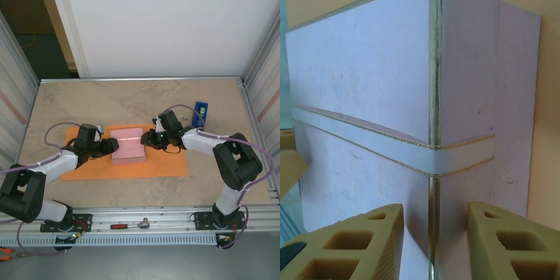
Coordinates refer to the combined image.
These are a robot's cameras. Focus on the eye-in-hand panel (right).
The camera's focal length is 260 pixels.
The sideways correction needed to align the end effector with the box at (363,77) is 3 cm left.
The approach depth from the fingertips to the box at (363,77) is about 3 cm.
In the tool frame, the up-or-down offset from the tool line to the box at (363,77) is 4 cm up.
